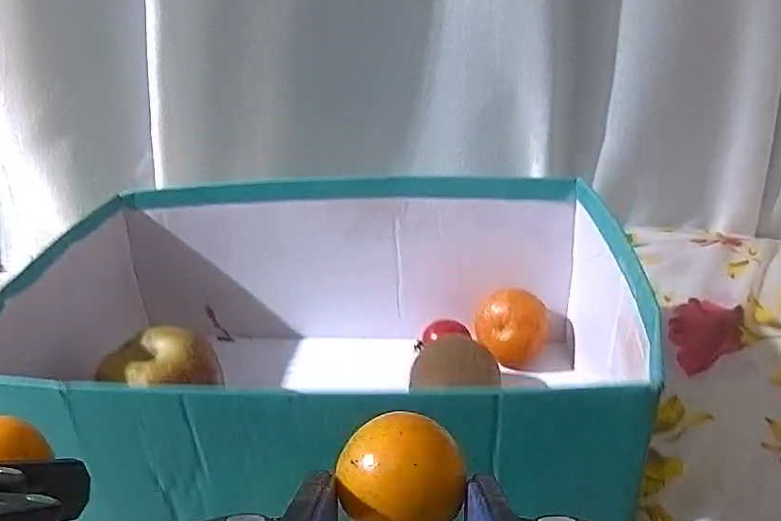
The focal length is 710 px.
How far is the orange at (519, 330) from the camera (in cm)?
41.3
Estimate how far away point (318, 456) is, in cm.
23.6
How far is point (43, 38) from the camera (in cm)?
47.1
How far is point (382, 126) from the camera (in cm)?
53.3
